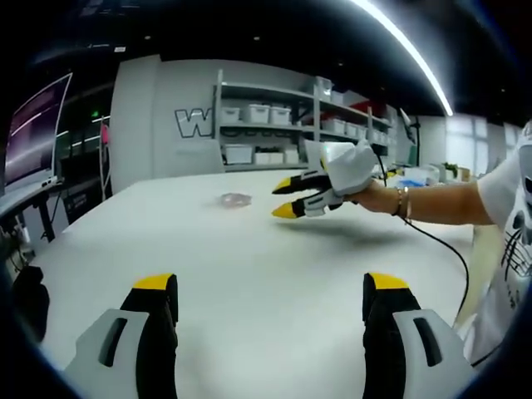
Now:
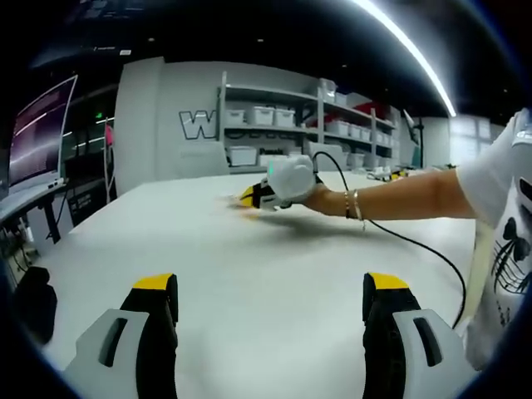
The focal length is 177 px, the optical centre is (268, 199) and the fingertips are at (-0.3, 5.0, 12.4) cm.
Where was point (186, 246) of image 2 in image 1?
[181, 246]
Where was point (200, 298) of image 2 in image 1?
[199, 296]
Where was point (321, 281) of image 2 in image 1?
[321, 284]
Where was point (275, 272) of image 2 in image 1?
[273, 274]
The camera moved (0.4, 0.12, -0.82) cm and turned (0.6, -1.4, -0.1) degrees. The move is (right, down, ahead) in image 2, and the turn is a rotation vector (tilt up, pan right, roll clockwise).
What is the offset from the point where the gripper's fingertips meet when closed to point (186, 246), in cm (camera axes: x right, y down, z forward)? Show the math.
Match in image 1: (181, 246)
Lens distortion: too large to triangulate
Depth by eye ≈ 25.3 cm
Right of the camera ≈ -13.2 cm
Down from the camera ≈ 7.6 cm
From the fingertips = (right, down, depth) - fingertips = (-13.2, 7.6, 25.3) - (-0.3, 5.0, 12.4) = (-12.9, 2.6, 12.9) cm
Would the fingertips close on that exact spot? no
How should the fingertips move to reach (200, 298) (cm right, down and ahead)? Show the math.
Match in image 1: (199, 296)
Lens distortion: too large to triangulate
Depth by eye ≈ 15.2 cm
Right of the camera ≈ -7.1 cm
Down from the camera ≈ 10.2 cm
From the fingertips = (right, down, depth) - fingertips = (-7.1, 10.2, 15.2) - (-0.3, 5.0, 12.4) = (-6.8, 5.2, 2.8) cm
Would the fingertips close on that exact spot? no
